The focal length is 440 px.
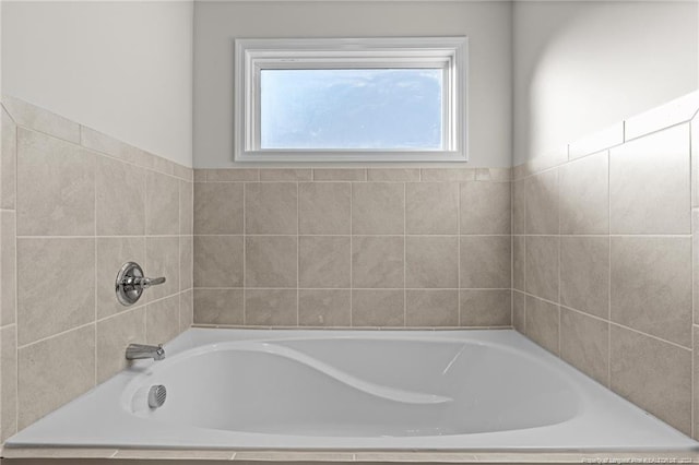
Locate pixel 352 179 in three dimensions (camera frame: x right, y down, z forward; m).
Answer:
(0.01, -0.26, 2.13)

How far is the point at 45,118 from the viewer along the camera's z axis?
1.11 meters

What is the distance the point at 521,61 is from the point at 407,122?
0.59 meters

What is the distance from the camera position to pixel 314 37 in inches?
84.3

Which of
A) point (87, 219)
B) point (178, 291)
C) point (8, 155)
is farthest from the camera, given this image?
point (178, 291)

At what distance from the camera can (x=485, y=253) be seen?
83.7 inches

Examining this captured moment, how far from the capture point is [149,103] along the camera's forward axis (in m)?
1.72

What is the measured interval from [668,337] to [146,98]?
185 cm

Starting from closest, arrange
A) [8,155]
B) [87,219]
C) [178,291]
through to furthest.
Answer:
[8,155] < [87,219] < [178,291]

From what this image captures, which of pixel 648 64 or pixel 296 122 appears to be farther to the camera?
pixel 296 122

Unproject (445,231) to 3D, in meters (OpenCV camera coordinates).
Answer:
(0.47, 0.00, 2.12)

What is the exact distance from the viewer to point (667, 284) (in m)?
1.05

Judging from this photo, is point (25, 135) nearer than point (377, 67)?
Yes

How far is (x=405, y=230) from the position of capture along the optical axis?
83.7 inches

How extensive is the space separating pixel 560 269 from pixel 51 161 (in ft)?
5.47

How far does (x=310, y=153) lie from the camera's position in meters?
2.14

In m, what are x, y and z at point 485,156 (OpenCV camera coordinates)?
(0.67, -0.37, 2.13)

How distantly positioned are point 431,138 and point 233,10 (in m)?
1.17

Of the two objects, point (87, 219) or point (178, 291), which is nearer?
point (87, 219)

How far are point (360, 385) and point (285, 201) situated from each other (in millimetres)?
931

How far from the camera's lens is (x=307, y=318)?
7.03 ft

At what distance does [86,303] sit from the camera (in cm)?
128

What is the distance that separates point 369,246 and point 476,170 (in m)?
0.64
